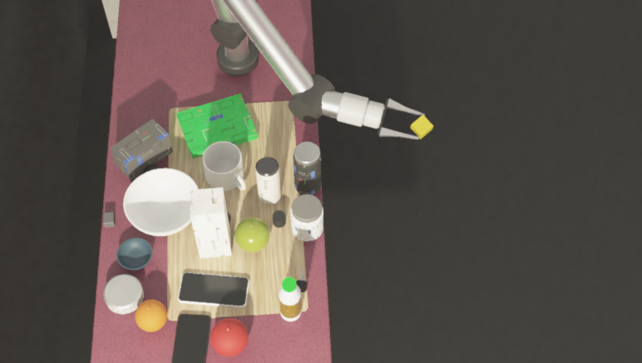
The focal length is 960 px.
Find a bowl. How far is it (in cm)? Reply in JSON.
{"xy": [160, 202], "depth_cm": 226.4}
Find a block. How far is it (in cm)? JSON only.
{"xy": [422, 126], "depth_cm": 225.8}
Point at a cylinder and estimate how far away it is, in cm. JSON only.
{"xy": [278, 218], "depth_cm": 221.1}
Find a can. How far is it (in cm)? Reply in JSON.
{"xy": [268, 180], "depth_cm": 216.7}
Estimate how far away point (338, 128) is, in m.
3.340
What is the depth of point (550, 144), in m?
3.306
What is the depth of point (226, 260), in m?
2.188
